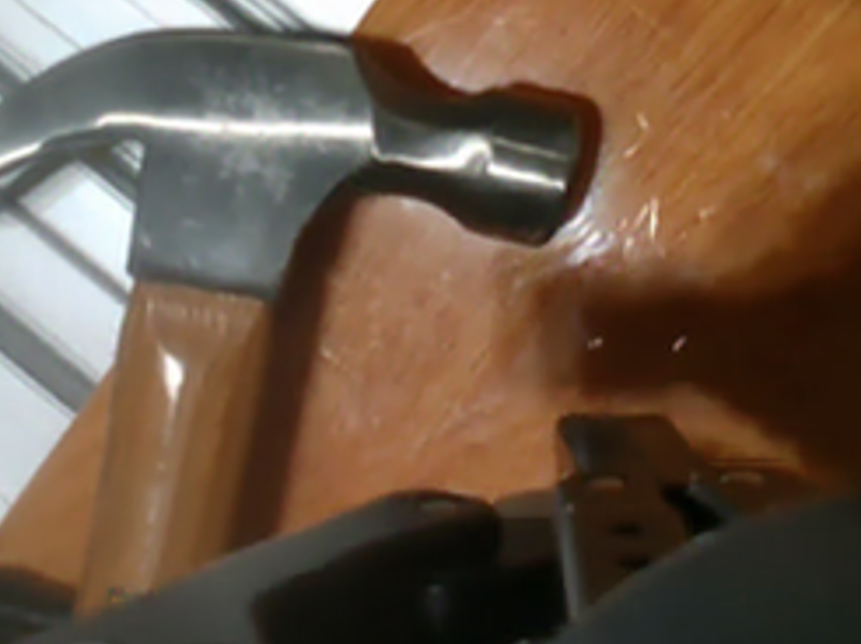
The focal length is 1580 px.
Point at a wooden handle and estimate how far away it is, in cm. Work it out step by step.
Pixel: (197, 334)
Edges: (108, 444), (243, 468)
Size in the image = sqrt((243 - 108)**2 + (468 - 444)**2) = 137 px
True size ~ 2.6 cm
Distance from the camera = focal length * true size / size in the image = 1580 * 2.6 / 137 = 30.0 cm
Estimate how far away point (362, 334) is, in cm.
33.3
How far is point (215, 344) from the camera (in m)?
0.30
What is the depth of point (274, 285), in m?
0.30
